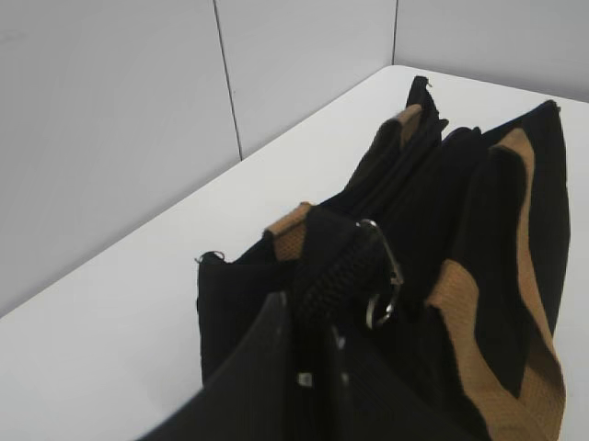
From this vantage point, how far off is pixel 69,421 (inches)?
13.3 in.
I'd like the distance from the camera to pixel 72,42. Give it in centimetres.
38.7 cm.
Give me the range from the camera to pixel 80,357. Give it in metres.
0.377 m.
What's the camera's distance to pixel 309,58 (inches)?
25.8 in.
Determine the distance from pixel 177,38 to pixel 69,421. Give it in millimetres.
361 mm.
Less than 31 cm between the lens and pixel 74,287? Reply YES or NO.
NO.
